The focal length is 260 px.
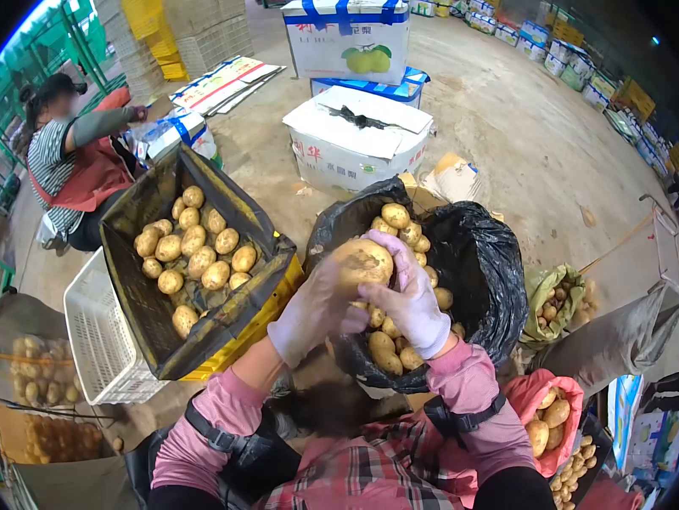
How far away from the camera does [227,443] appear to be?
9.66 inches

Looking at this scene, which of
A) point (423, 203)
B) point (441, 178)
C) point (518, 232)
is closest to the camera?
point (441, 178)

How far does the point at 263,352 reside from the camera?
28.5cm

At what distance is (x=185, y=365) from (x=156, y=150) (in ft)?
2.816

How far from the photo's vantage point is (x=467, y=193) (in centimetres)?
62.6

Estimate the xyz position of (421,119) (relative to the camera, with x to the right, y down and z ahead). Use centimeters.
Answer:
(29.0, -48.1, 80.5)

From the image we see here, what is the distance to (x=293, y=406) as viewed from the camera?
0.748m

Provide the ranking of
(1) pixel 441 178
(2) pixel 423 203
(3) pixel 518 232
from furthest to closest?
1. (3) pixel 518 232
2. (2) pixel 423 203
3. (1) pixel 441 178

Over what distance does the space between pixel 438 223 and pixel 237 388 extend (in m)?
0.658

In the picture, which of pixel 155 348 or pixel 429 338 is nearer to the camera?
pixel 429 338

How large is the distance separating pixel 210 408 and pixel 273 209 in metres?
0.928

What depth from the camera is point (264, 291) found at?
471 millimetres

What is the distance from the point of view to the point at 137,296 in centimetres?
53.5

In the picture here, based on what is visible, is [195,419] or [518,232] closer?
[195,419]

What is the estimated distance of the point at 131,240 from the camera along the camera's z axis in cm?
69.7

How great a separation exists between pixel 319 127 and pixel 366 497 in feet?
3.039

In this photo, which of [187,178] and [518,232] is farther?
[518,232]

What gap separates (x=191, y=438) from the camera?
0.227 meters

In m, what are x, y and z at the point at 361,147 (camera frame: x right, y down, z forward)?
(0.067, -0.323, 0.739)

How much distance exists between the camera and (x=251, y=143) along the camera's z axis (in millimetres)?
1271

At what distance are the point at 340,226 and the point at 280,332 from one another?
41.3 cm

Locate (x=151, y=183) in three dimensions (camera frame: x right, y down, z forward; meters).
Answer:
(-0.607, -0.247, 0.667)

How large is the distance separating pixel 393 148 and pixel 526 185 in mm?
1009
